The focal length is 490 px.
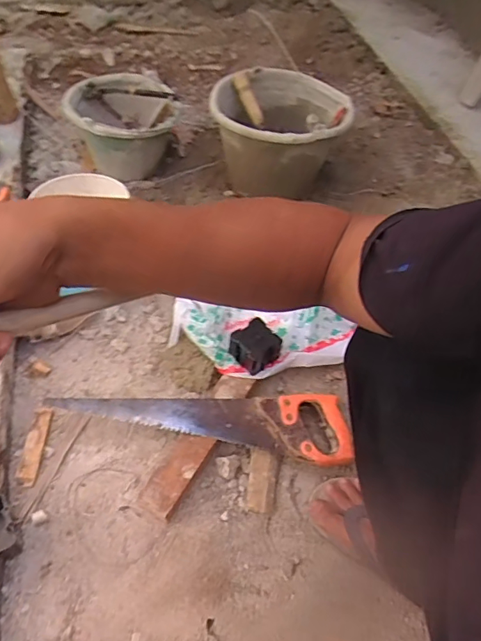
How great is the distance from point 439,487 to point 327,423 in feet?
1.27

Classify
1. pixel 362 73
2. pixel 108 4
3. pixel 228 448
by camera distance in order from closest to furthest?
pixel 228 448
pixel 362 73
pixel 108 4

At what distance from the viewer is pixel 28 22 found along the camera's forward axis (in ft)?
5.85

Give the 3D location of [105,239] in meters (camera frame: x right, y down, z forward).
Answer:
(-0.080, -0.048, 0.287)

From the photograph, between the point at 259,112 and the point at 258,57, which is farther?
the point at 258,57

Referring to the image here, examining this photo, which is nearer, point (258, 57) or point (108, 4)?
point (258, 57)

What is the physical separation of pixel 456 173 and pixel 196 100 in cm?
78.6

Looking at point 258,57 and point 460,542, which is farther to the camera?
point 258,57

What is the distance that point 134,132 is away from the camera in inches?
40.56

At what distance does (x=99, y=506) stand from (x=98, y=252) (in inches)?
20.62

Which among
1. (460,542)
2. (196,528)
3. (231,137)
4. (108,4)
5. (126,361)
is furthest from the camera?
(108,4)

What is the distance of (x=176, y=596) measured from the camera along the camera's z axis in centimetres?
62.4

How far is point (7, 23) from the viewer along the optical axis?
1790 millimetres

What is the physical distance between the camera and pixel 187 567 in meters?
0.64

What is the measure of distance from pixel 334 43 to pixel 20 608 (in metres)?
1.73

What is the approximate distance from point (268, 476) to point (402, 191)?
0.75 m

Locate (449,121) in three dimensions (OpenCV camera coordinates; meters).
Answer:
(0.500, -0.474, 1.161)

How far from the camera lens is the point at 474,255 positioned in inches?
10.67

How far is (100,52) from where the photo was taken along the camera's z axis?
5.546 ft

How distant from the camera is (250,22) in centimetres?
187.5

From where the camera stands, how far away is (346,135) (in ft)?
4.16

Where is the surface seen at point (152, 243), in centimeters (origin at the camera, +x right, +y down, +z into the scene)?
(-5.6, -4.9, 31.0)

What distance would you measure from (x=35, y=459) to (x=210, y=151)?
0.91 m
